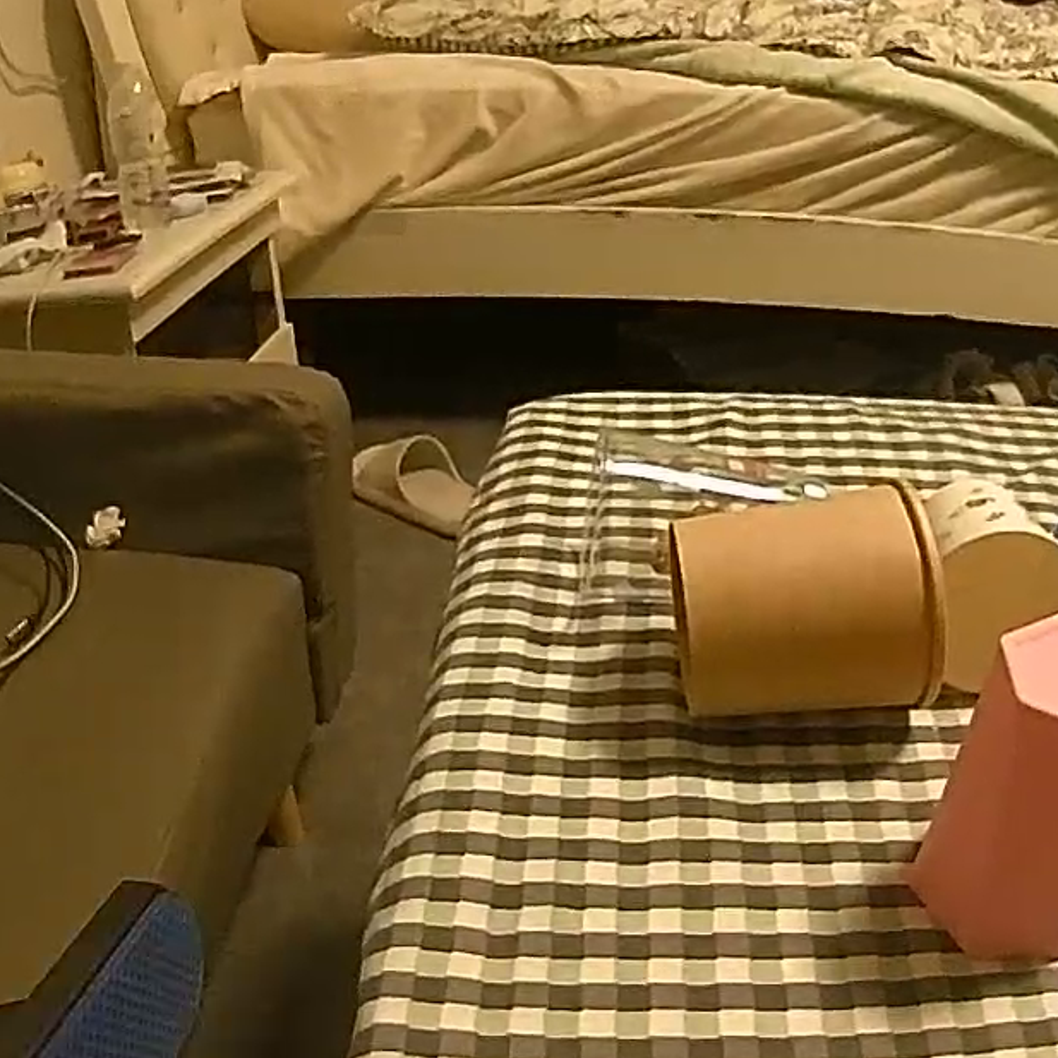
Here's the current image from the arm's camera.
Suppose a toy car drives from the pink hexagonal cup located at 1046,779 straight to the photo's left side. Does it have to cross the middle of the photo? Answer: yes
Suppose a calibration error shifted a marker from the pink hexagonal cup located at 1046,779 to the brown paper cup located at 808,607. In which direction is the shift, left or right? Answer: left
